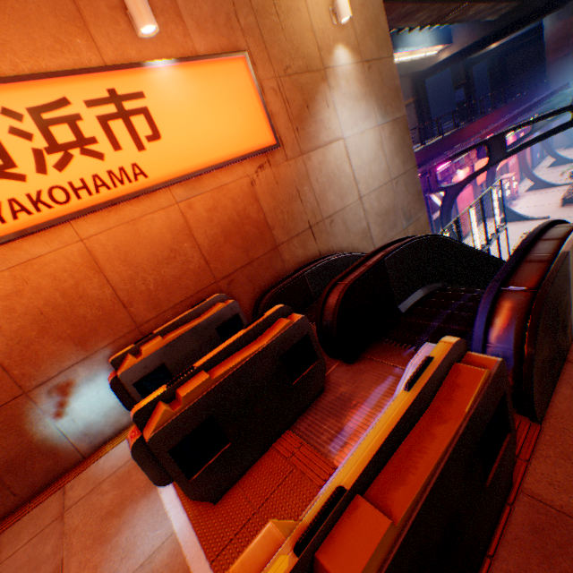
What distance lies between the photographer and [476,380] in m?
1.68

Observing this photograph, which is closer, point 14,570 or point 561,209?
point 14,570

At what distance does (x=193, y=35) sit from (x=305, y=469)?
21.4 ft

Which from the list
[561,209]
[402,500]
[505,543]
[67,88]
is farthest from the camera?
[561,209]

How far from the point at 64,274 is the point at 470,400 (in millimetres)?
4772

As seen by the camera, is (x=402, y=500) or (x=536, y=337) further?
(x=536, y=337)

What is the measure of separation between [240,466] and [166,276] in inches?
122

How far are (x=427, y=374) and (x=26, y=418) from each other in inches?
194

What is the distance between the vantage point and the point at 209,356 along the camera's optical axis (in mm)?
2914

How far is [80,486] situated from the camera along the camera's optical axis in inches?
147

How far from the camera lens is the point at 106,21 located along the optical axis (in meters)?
4.05

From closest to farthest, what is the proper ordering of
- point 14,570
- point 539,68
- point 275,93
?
point 14,570 → point 275,93 → point 539,68

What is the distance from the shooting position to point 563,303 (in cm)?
264

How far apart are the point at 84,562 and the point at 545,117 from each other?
18052mm

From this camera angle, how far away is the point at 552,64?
1193 inches

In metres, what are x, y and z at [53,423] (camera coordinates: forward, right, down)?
(3.96, -3.22, 1.89)

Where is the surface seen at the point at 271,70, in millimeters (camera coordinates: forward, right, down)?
(5691, -293, -4295)

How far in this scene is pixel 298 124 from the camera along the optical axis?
6.17m

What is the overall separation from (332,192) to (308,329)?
453 centimetres

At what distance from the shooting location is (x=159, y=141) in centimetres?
438

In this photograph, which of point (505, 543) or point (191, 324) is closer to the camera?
point (505, 543)

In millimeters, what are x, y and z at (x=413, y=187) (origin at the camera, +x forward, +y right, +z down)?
(8961, 3962, -3094)

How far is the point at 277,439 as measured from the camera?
3.21 m
